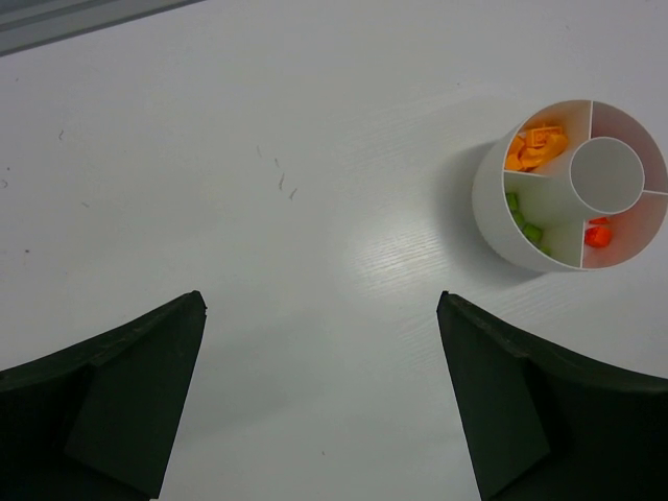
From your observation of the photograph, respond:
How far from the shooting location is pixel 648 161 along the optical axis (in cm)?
36.1

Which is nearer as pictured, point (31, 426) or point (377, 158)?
point (31, 426)

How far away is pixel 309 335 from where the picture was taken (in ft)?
1.340

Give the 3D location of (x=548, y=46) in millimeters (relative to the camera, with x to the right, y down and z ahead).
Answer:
(234, -227, 450)

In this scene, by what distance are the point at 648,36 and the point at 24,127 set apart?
0.679 meters

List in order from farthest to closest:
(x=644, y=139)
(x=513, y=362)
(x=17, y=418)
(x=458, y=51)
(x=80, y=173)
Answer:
(x=458, y=51)
(x=80, y=173)
(x=644, y=139)
(x=513, y=362)
(x=17, y=418)

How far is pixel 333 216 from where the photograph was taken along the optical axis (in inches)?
16.53

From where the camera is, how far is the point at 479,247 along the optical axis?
426mm

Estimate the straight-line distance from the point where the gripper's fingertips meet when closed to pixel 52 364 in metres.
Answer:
0.084

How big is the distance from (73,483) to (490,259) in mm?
407

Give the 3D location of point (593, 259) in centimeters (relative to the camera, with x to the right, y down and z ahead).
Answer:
(24.0, 0.8, 38.1)

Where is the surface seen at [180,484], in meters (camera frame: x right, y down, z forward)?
(-0.152, 0.225, 0.390)

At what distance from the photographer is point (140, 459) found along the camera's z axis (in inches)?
4.03

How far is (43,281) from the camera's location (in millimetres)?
398

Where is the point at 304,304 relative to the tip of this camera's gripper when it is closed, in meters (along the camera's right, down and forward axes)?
(-0.027, 0.035, 0.262)

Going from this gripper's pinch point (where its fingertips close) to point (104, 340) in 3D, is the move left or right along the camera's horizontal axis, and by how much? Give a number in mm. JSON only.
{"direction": "left", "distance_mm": 50}

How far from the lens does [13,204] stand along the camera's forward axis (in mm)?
403

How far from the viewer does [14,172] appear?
40.5cm

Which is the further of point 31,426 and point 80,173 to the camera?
point 80,173

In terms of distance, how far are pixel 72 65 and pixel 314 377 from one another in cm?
40.4

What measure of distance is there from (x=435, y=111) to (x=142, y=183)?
314 millimetres

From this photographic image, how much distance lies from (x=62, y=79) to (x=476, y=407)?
494mm

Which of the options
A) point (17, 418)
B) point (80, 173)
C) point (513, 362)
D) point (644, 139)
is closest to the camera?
point (17, 418)

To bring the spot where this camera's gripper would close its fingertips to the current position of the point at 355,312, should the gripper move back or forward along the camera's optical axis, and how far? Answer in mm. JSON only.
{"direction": "forward", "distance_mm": 264}

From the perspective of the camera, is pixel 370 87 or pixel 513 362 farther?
pixel 370 87

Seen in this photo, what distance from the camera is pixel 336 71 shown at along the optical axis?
433 mm

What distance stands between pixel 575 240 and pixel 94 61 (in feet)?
1.631
